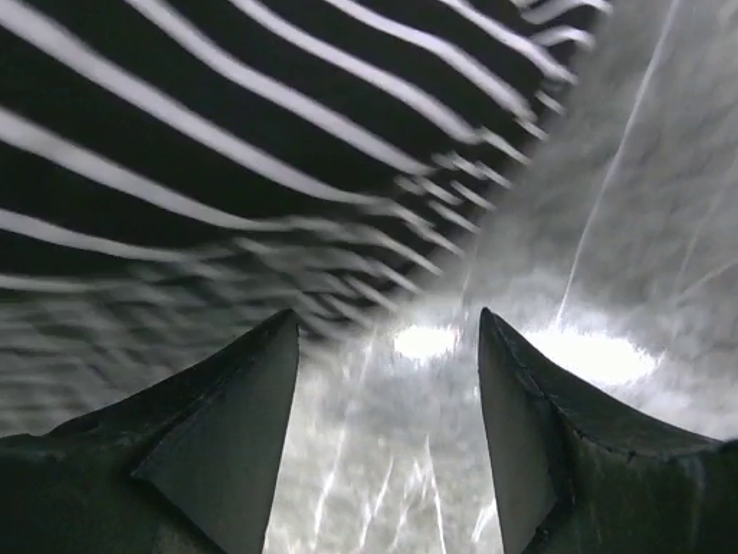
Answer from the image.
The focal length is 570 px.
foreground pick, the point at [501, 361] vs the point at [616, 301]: the point at [501, 361]
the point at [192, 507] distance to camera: 8 centimetres
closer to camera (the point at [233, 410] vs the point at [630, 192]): the point at [233, 410]
